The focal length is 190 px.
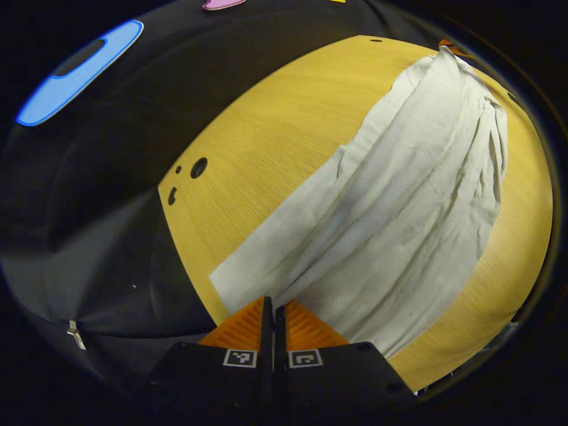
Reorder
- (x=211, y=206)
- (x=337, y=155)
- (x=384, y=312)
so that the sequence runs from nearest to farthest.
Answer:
(x=384, y=312), (x=337, y=155), (x=211, y=206)

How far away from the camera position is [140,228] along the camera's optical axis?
43.9 cm

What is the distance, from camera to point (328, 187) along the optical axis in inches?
8.77

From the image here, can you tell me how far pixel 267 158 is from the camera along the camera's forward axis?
30.5 cm

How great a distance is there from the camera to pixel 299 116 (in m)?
0.31

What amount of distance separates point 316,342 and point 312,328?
1.6 cm

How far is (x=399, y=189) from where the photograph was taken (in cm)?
17.2

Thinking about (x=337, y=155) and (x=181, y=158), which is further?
(x=181, y=158)

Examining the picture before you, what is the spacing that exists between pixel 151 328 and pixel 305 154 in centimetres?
63.2

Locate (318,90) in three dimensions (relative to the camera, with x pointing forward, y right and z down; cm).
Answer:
(32.3, 7.7, -29.9)

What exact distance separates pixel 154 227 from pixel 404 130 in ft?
2.12

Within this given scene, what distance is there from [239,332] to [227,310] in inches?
6.53

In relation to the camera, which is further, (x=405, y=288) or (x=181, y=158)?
(x=181, y=158)

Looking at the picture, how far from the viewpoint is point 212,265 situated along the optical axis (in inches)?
10.68

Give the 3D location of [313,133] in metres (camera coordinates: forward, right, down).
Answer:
(0.281, 0.050, -0.147)

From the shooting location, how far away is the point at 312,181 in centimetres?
24.2

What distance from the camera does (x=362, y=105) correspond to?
0.850ft

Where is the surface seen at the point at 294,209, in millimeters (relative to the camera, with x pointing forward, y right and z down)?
(235, 14, -5)

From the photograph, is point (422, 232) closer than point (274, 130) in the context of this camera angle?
Yes

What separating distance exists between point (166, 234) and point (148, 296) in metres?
0.23

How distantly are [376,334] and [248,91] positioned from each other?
2.134 ft

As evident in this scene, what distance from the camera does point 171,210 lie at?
39.4 cm

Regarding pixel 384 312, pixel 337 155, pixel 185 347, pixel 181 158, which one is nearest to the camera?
pixel 185 347
